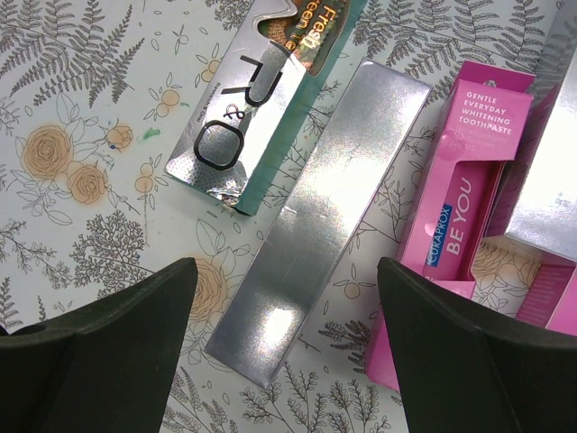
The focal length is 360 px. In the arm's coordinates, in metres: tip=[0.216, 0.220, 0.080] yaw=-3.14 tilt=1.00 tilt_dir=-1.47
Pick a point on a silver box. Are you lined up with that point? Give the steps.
Silver box: pixel (293, 265)
Going straight down, the gripper lands at: (293, 265)
Error right in the picture: about 0.000 m
Error up in the picture: about 0.001 m
Picture right, in the arm's axes = (cos(yaw), sin(yaw)) = (cos(-3.14), sin(-3.14)) = (-1.000, -0.002)
Picture up, in the arm's axes = (-sin(yaw), cos(yaw)) = (0.002, -1.000)
Move = error right * picture right + error up * picture up = 0.000 * (-1.000, -0.002) + 0.001 * (0.002, -1.000) = (0.000, -0.001) m
Target = tip + move = (0.216, 0.220) + (0.000, -0.001) = (0.216, 0.219) m
Distance to move = sqrt(0.000^2 + (-0.001)^2) = 0.001 m
Lined up (within 0.02 m)? 0.001 < 0.02, so yes
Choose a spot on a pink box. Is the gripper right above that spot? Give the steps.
Pink box: pixel (485, 108)
Going straight down, the gripper lands at: (293, 265)
Error right in the picture: about 0.095 m
Error up in the picture: about 0.078 m
Picture right, in the arm's axes = (cos(yaw), sin(yaw)) = (cos(-3.14), sin(-3.14)) = (-1.000, -0.002)
Picture up, in the arm's axes = (-sin(yaw), cos(yaw)) = (0.002, -1.000)
Move = error right * picture right + error up * picture up = 0.095 * (-1.000, -0.002) + 0.078 * (0.002, -1.000) = (-0.095, -0.078) m
Target = tip + move = (0.216, 0.220) + (-0.095, -0.078) = (0.121, 0.142) m
Distance to move = sqrt((-0.095)^2 + (-0.078)^2) = 0.123 m
Lined up (within 0.02 m)? 0.123 >= 0.02, so no
